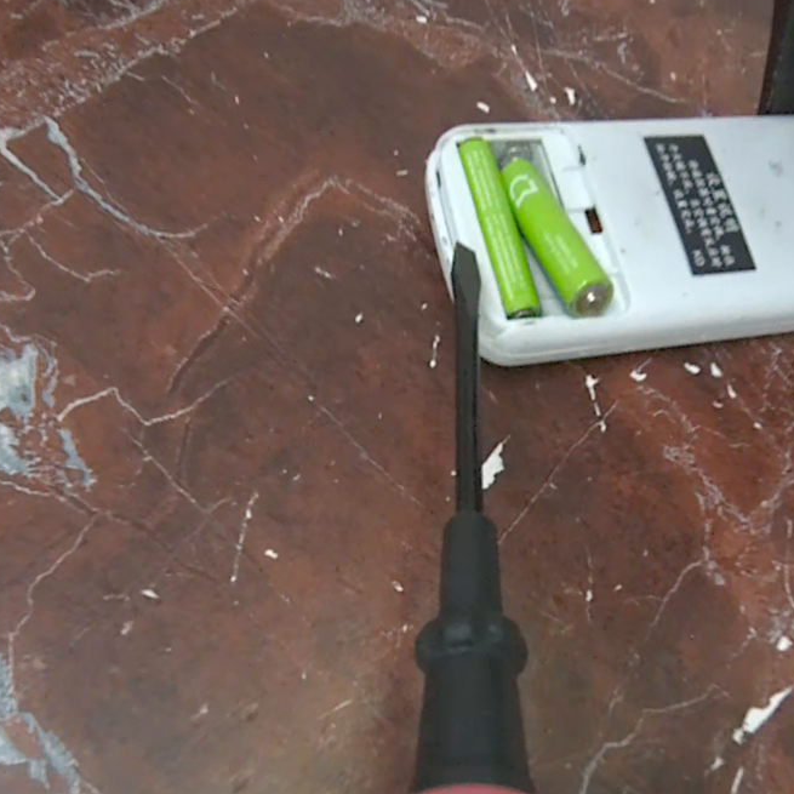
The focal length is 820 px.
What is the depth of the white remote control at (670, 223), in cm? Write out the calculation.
Real span ≈ 5.6 cm
Edge pixels: (667, 120), (674, 345)
Span in pixels = √((674 − 667)² + (345 − 120)²) = 225 px
Depth = focal length × real span ÷ span in pixels = 820 × 5.6 ÷ 225 = 20.4 cm
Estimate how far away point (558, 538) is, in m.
0.18
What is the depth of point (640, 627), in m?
0.17
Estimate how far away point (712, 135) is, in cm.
20.2
